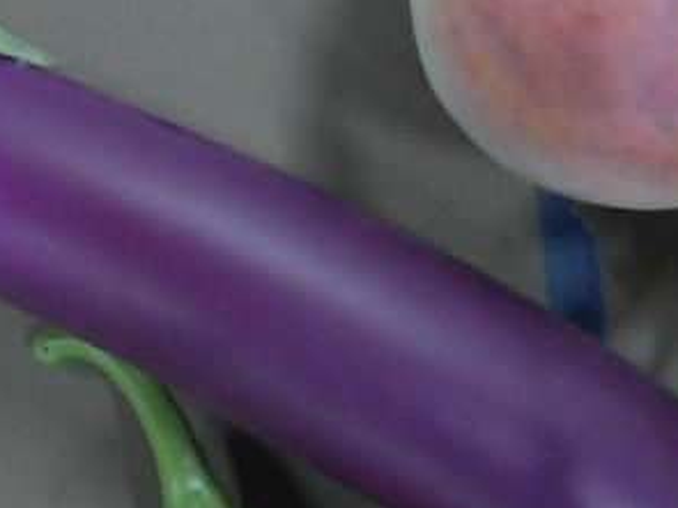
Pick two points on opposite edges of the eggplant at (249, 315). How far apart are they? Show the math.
Actual span ≈ 3.5 cm
Opposite edges: (201, 398), (322, 192)
Span in pixels = √((322 − 201)² + (398 − 192)²) = 239 px
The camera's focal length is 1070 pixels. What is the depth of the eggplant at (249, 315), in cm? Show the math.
Distance from the camera = focal length × actual span / span in pixels = 1070 × 3.5 / 239 = 15.7 cm
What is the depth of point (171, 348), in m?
0.152
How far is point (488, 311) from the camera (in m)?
0.154
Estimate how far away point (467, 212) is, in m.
0.190
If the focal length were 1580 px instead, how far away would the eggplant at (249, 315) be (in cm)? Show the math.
Distance from the camera = focal length × actual span / span in pixels = 1580 × 3.5 / 239 = 23.1 cm
